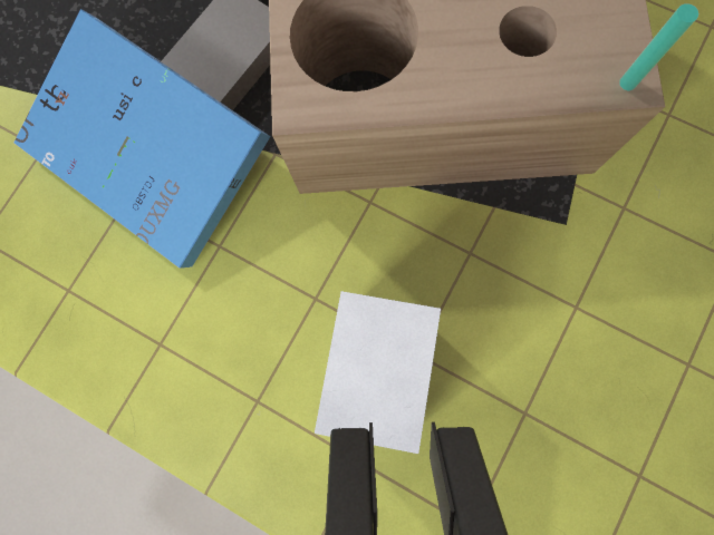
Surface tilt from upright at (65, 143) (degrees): 72
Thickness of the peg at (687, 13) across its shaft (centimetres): 0.6
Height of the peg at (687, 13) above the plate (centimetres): 4.0
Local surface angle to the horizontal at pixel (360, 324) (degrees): 0
